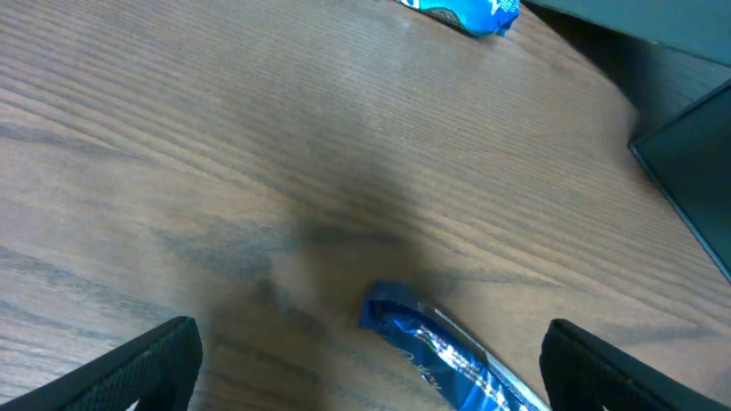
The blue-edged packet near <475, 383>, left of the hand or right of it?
right

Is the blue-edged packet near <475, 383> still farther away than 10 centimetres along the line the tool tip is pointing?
nope

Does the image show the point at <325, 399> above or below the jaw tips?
below

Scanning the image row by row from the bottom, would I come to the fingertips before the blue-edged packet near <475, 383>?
nope

